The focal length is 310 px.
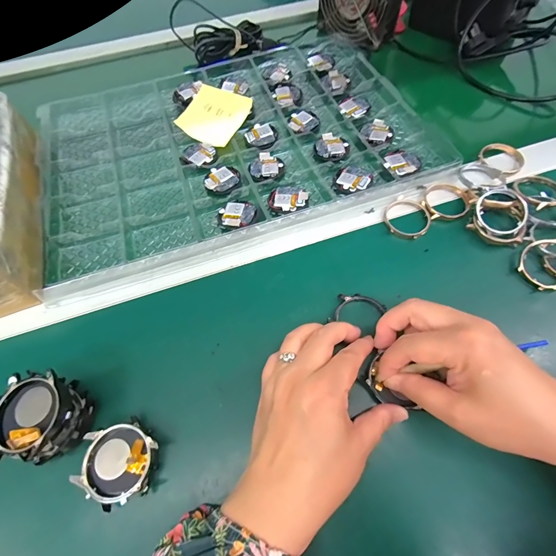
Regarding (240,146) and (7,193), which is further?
(240,146)

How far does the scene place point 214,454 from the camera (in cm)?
23.4

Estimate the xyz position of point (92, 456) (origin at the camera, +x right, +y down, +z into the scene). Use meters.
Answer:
(-0.133, 0.128, 0.223)

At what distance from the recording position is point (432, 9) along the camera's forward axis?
49.5cm

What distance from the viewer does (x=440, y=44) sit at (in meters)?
0.50

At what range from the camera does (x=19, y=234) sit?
0.953 feet

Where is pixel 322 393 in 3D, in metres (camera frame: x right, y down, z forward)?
(0.027, 0.071, 0.192)

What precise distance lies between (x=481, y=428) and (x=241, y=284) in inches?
8.22

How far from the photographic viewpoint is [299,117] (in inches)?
15.95

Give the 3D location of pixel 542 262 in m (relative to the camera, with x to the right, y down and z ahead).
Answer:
(0.248, -0.014, 0.293)

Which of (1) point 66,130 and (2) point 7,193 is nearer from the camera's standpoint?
(2) point 7,193

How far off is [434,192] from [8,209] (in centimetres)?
42.6

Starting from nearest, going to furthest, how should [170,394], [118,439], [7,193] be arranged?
[118,439], [170,394], [7,193]

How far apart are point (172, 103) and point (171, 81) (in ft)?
0.15

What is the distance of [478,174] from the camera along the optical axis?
0.35 m

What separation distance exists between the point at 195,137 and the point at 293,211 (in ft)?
0.56

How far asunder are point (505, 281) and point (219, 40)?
0.51 meters

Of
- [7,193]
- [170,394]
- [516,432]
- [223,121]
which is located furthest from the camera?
[223,121]

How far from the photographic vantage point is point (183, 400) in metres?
0.25

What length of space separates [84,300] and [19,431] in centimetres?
11.9

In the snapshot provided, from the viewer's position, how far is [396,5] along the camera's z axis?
46.1cm

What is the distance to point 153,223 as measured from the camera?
335 mm

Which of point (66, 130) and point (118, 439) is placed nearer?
point (118, 439)
